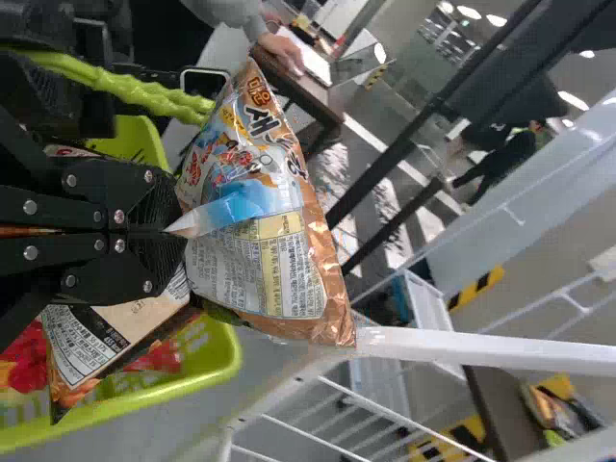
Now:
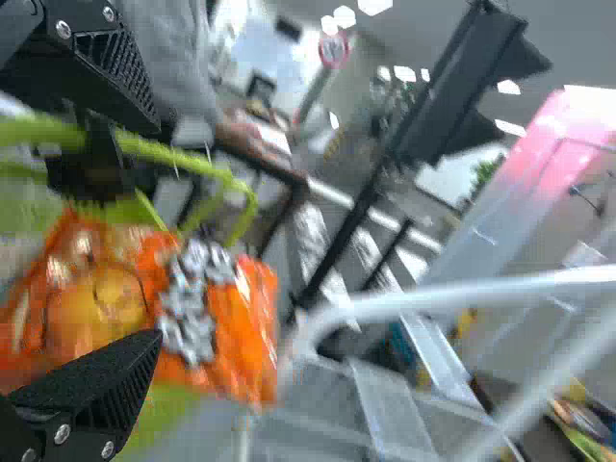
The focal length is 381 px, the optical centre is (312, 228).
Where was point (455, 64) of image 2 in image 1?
[540, 15]
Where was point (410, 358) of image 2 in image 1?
[405, 317]
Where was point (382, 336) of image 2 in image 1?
[382, 288]
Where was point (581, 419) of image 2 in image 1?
[562, 417]
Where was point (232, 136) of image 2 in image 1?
[272, 53]
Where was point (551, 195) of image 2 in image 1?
[596, 187]
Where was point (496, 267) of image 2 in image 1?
[515, 247]
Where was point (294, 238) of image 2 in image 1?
[315, 174]
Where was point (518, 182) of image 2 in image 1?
[567, 164]
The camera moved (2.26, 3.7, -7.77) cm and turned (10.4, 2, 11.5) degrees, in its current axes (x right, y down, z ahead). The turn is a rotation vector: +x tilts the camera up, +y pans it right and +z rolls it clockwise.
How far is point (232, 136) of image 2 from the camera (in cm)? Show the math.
In image 1: (272, 53)
Lens distortion: small
With the camera's turn undone = (272, 53) rotated by (-10.4, -2, -11.5) degrees = (236, 142)
Disparity in y = 142 - 136 = 6 px, too small to triangulate
Depth by eye ≈ 124.5 cm
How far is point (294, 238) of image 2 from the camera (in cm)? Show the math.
In image 1: (315, 174)
Lens distortion: small
With the camera's turn undone = (315, 174) rotated by (-10.4, -2, -11.5) degrees = (298, 245)
Disparity in y = 245 - 238 = 7 px, too small to triangulate
Depth by eye ≈ 329.6 cm
